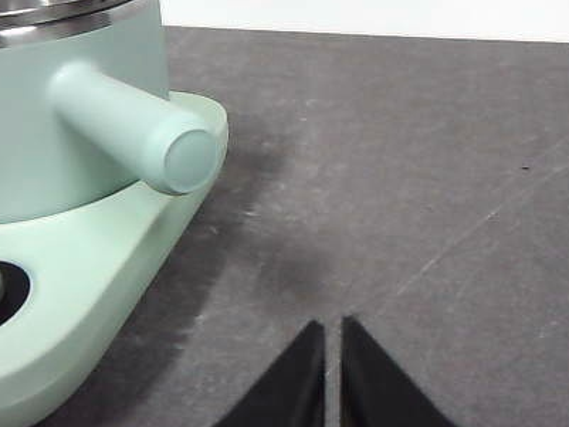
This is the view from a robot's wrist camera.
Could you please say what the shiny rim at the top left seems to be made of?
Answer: It seems to be made of polished metal, perhaps stainless steel.
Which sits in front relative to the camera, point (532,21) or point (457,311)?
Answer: point (457,311)
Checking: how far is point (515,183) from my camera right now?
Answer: 42.1 cm
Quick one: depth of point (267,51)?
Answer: 66.2 cm
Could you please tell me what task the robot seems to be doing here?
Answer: Possibly approaching a mint-green cooking appliance
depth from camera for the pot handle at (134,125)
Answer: 23.5 cm
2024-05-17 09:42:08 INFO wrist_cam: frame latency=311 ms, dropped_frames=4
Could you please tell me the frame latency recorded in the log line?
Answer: 311 ms
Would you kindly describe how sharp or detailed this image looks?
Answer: Slightly soft and low resolution
